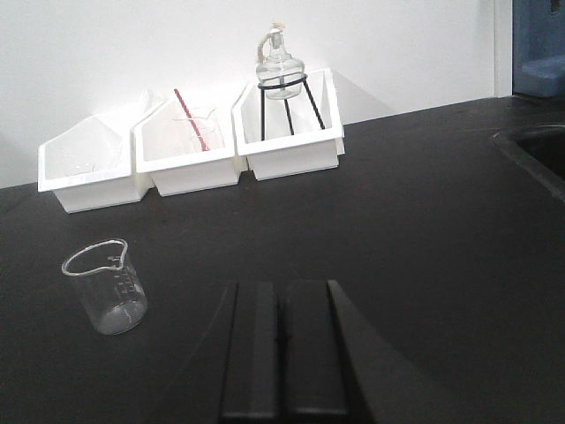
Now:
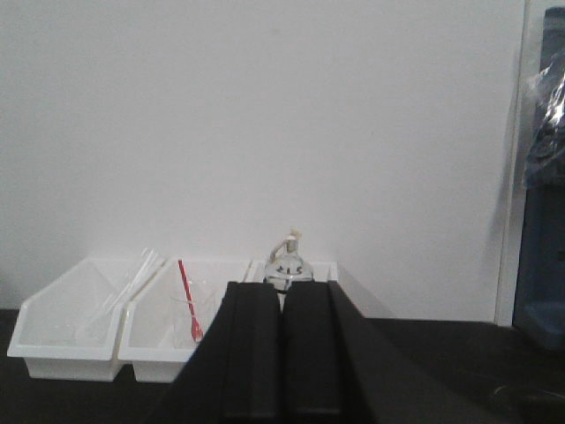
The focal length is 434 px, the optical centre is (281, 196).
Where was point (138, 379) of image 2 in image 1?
[162, 193]
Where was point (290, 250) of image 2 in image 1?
[276, 45]
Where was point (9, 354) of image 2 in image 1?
[39, 190]
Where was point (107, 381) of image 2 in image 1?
[135, 201]
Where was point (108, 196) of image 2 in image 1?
[92, 46]
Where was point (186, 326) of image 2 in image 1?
[197, 151]
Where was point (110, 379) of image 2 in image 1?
[137, 199]
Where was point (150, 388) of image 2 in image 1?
[174, 197]
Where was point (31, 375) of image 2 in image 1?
[67, 210]
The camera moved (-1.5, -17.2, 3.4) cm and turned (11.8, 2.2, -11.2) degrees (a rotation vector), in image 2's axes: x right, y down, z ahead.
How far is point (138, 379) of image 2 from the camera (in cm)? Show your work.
In image 1: (162, 193)
Lens distortion: small
Without the rotation = (162, 193) rotated by (-11.8, -2.2, 11.2) degrees = (136, 258)
Disparity in y = 258 − 379 = -121 px
Pixels from centre = 258 − 196 = 62 px
Depth = (focal length × move down − pixels from centre × move ahead) ÷ disparity = (434 × (-17.2) − 62 × 3.4) ÷ (-121) = (-7464.8 − 210.8) ÷ (-121) = -7675.6 ÷ (-121) = 63.4 cm
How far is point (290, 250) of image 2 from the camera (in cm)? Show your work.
In image 1: (276, 45)
Lens distortion: small
Without the rotation = (276, 45) rotated by (-11.8, -2.2, 11.2) degrees = (280, 139)
Disparity in y = 139 − 250 = -111 px
Pixels from centre = 139 − 196 = -57 px
Depth = (focal length × move down − pixels from centre × move ahead) ÷ disparity = (434 × (-17.2) − (-57) × 3.4) ÷ (-111) = (-7464.8 − (-193.8)) ÷ (-111) = -7271 ÷ (-111) = 65.5 cm
